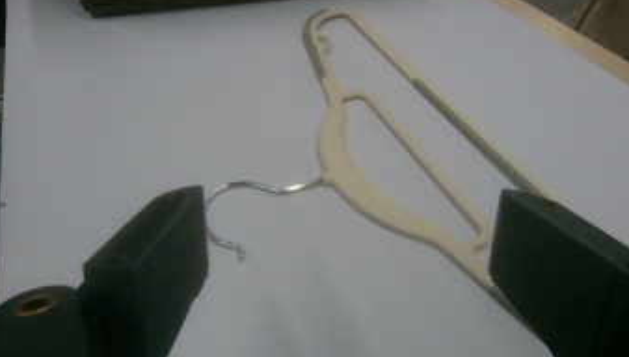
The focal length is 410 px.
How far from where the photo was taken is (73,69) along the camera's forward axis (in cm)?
31.1

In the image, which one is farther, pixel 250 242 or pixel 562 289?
pixel 250 242

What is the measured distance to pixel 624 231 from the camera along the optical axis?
0.250m

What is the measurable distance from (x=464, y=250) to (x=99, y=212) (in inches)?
8.01

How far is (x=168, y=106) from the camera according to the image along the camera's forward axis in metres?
0.291

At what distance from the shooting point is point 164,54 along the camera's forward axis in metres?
0.337

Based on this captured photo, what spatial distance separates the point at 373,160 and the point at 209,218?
0.114 m

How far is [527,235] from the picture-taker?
0.284 ft

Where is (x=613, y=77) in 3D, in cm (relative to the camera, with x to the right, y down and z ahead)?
(28.3, -9.6, 38.4)

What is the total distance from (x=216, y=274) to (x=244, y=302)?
0.83 inches

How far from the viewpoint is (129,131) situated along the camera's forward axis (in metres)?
0.270

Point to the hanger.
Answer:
[365, 157]

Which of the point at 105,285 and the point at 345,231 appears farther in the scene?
the point at 345,231

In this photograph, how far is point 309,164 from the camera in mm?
264

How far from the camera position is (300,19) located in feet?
1.325

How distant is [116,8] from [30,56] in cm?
8.9

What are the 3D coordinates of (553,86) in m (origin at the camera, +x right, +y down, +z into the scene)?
(0.214, -0.082, 0.362)
